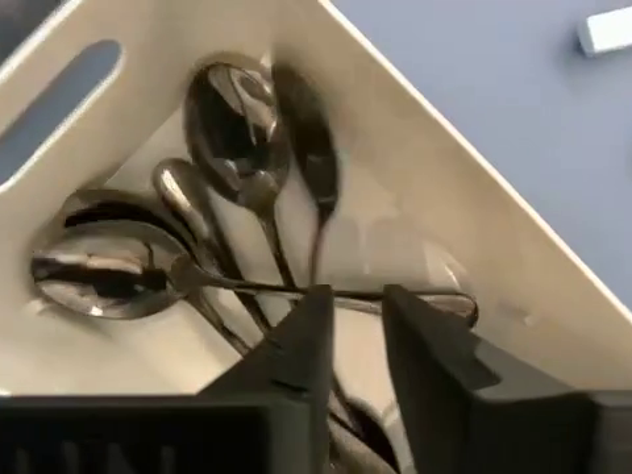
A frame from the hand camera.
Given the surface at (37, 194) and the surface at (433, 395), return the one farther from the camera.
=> The surface at (37, 194).
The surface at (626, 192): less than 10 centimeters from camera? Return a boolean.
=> False
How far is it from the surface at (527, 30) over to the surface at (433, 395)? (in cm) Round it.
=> 18 centimeters.
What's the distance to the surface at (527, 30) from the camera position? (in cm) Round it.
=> 18 centimeters.
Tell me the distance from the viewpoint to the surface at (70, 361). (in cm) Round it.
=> 15 centimeters.
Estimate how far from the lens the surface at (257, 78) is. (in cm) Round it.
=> 15 centimeters.
